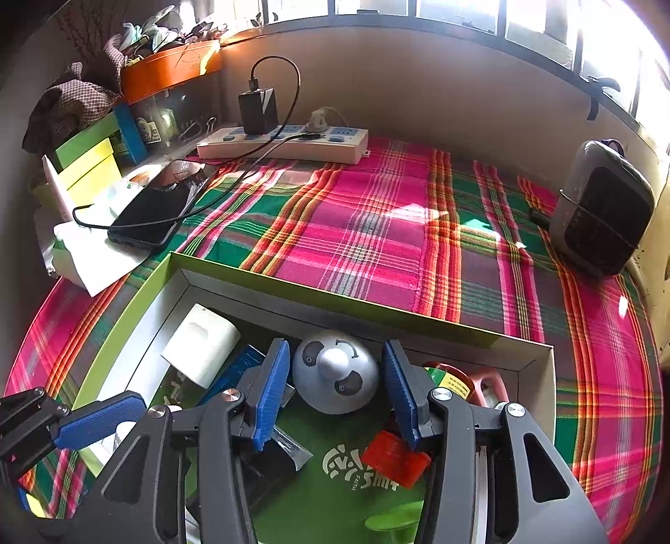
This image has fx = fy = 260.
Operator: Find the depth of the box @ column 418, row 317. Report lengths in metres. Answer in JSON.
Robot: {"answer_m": 0.115}
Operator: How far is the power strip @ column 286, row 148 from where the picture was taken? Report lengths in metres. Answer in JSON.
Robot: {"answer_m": 0.294}
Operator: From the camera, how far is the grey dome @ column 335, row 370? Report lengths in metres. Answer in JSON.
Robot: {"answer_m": 0.110}
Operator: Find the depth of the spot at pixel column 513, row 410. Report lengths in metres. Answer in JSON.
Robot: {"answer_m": 0.062}
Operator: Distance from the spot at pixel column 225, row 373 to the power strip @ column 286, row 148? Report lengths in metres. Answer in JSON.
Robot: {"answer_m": 0.279}
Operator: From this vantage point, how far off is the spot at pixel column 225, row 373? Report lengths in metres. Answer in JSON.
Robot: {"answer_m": 0.117}
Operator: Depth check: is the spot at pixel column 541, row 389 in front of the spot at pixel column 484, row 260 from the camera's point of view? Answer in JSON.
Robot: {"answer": true}
